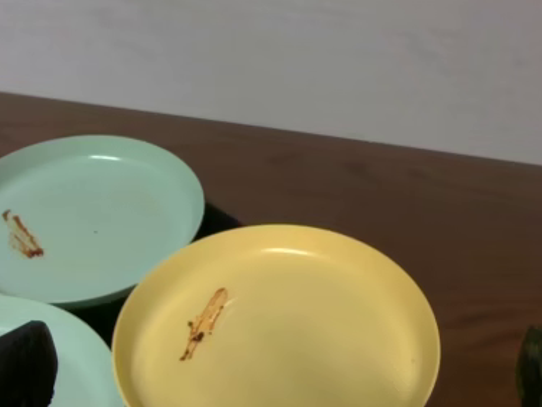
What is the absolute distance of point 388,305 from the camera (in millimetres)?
299

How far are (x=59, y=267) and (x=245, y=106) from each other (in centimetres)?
33.1

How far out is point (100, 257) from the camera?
346 millimetres

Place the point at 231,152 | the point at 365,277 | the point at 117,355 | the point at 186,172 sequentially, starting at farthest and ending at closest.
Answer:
the point at 231,152, the point at 186,172, the point at 365,277, the point at 117,355

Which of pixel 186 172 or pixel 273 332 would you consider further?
pixel 186 172

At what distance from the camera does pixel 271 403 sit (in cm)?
25.7

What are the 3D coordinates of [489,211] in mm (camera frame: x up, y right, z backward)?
(-8, 231, -489)

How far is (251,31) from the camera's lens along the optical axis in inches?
21.40

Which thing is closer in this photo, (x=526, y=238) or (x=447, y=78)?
(x=526, y=238)

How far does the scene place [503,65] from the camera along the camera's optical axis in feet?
1.81

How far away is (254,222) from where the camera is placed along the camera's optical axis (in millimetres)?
419

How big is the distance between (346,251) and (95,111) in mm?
397

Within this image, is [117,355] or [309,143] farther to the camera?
[309,143]

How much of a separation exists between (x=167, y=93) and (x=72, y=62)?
122 mm

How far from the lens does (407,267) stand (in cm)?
39.3

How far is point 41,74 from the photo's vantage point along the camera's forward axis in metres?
0.59

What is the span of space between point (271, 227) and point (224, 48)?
29.7 cm

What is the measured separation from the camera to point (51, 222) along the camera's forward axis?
36.9cm

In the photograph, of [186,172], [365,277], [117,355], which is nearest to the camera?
[117,355]

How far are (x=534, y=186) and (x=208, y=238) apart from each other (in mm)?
425

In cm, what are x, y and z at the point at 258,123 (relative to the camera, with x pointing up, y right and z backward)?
(10.3, -1.5, -60.3)

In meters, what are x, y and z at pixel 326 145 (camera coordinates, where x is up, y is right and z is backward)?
(0.073, 0.069, -0.580)

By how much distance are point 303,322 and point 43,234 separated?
0.683 ft
